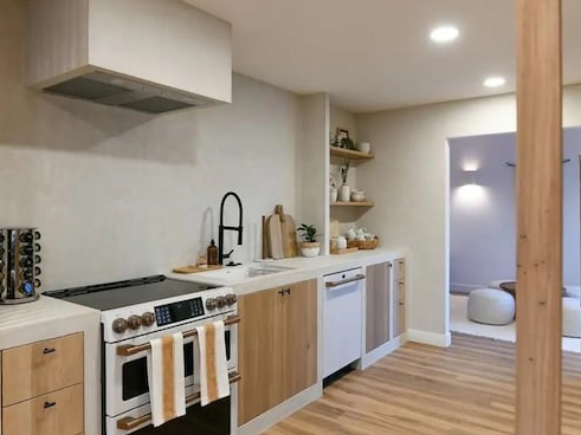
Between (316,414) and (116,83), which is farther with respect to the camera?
(316,414)

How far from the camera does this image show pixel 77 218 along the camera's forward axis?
2.37 metres

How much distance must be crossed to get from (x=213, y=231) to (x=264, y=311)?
80 cm

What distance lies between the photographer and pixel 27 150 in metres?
2.15

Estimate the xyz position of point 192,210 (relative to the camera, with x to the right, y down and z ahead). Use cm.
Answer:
(-69, -5, 305)

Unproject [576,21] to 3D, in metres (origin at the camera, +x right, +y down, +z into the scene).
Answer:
(1.61, -1.10, 2.48)

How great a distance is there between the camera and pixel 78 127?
2.37 m

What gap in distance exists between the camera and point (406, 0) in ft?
7.23

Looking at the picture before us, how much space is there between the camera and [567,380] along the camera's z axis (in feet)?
11.9

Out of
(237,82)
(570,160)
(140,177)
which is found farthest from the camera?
(570,160)

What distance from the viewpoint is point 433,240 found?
178 inches

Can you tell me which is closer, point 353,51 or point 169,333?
point 169,333

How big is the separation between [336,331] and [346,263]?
1.79 feet

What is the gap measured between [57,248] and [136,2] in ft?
4.26

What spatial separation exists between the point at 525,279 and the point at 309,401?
2.73 m

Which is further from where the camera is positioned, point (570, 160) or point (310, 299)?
point (570, 160)

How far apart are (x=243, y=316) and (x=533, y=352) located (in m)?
2.00

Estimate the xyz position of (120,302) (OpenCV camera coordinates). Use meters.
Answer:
(-0.81, 0.40, 2.06)

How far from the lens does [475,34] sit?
2.67 meters

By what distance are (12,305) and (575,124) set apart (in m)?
4.24

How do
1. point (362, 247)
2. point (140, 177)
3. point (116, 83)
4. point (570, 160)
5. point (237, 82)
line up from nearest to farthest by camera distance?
point (116, 83) < point (140, 177) < point (237, 82) < point (362, 247) < point (570, 160)

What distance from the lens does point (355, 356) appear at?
3706 millimetres

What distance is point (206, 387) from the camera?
2.18 meters
